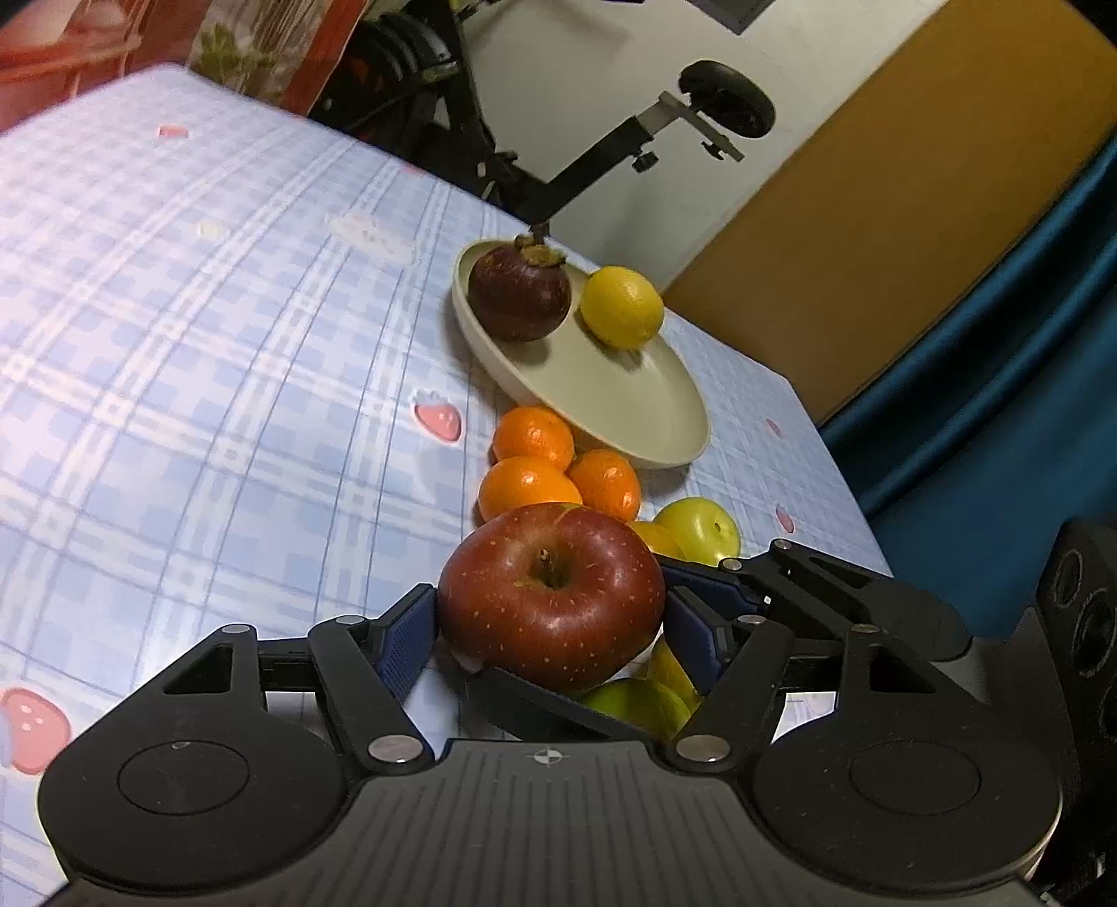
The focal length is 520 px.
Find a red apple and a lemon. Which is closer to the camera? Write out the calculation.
Red apple: pixel (552, 593), depth ~ 12.2 cm
Lemon: pixel (622, 307), depth ~ 33.2 cm
Depths: 12.2 < 33.2
Closer: red apple
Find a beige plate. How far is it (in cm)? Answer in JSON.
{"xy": [637, 405], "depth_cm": 30.7}
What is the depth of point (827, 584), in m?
0.154
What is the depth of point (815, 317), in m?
0.649
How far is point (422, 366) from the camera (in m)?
0.218
